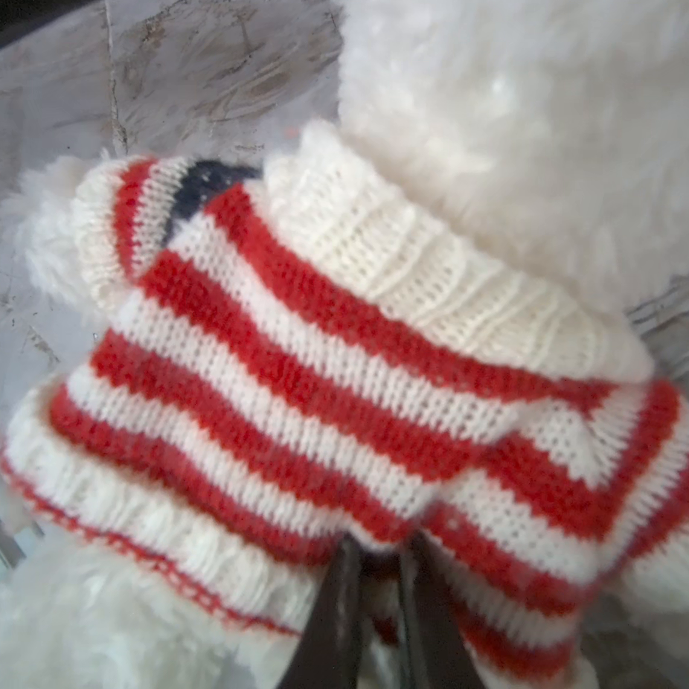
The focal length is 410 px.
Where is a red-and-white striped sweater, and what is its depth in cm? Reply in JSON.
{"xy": [331, 378], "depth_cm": 7.8}
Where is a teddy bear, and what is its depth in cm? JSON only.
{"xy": [368, 363], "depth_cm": 7.7}
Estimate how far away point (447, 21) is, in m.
0.06
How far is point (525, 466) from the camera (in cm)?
7.9
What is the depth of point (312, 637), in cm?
6.5
